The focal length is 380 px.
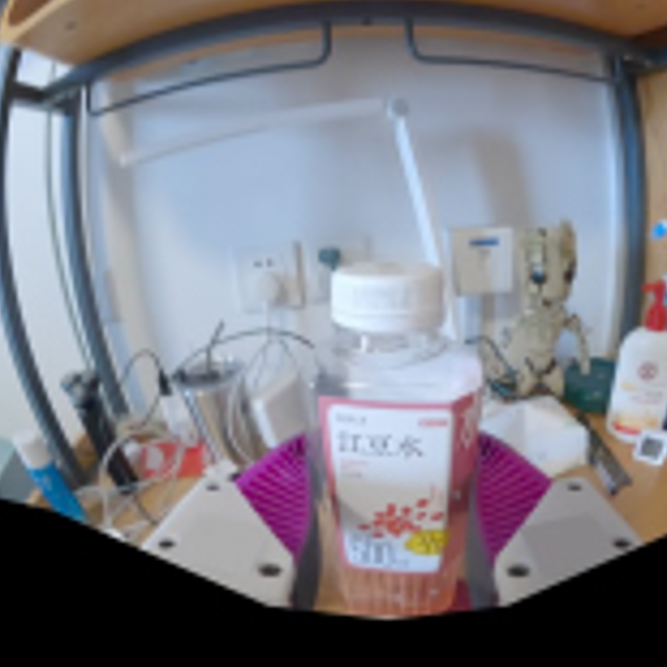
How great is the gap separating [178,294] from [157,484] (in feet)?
0.845

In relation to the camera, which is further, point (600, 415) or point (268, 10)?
point (600, 415)

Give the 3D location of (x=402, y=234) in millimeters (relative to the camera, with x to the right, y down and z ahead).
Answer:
(87, -126, 466)

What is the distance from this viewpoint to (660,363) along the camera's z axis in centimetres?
27.5

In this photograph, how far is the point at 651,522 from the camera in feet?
0.707

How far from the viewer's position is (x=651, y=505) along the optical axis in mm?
234

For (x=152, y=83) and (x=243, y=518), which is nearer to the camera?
(x=243, y=518)

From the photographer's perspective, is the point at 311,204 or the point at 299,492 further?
the point at 311,204

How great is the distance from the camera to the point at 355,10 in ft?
0.863

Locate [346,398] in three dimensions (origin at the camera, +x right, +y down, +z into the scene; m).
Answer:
(0.003, 0.018, 0.103)

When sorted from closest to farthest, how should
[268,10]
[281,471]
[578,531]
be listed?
[578,531], [281,471], [268,10]

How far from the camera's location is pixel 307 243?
1.539 feet

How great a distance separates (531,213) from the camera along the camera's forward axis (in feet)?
1.493

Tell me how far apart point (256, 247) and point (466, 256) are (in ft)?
0.875

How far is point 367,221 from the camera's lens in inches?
18.15

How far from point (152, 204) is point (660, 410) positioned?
680mm

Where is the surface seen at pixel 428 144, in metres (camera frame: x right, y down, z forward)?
(0.117, -0.241, 0.427)

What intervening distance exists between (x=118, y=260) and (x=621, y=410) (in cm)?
68.2

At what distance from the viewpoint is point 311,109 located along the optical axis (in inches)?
12.94

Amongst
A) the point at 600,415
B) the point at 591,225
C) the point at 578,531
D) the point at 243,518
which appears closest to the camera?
the point at 578,531

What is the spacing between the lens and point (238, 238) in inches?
18.44

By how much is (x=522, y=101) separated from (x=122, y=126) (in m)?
0.577

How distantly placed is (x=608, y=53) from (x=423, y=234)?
35.3 centimetres
